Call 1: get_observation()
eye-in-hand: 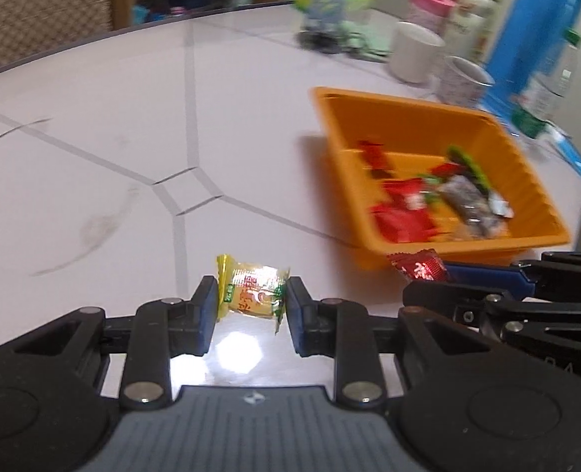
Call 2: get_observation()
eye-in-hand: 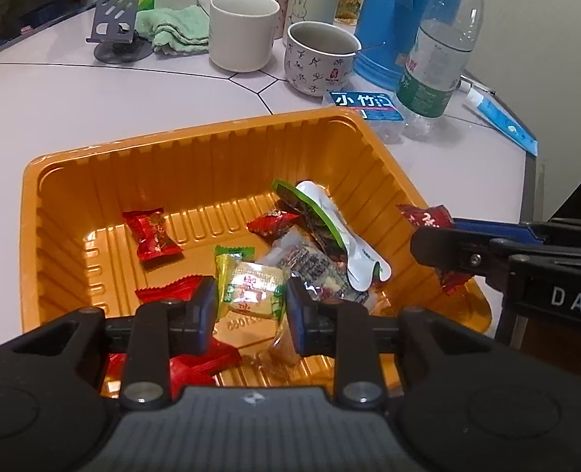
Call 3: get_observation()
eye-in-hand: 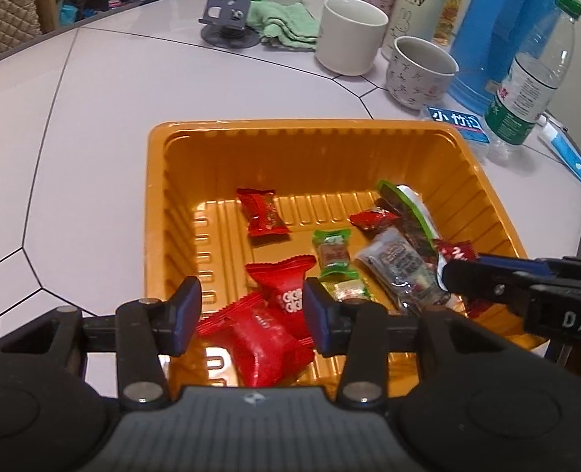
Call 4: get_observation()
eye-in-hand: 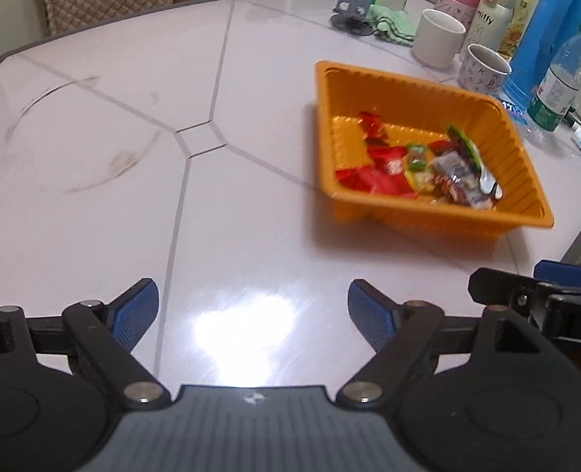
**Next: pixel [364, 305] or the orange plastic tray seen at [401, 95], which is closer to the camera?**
pixel [364, 305]

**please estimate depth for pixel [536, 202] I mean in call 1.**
~0.378 m

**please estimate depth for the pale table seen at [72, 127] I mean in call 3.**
~0.333 m

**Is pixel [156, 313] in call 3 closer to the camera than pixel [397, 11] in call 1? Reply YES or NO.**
YES

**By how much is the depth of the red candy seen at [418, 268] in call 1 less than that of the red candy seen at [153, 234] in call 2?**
0.076 m

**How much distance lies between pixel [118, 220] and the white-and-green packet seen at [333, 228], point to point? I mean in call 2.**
~0.171 m

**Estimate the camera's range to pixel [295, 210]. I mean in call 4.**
~0.387 m

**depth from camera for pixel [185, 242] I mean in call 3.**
~0.261 m

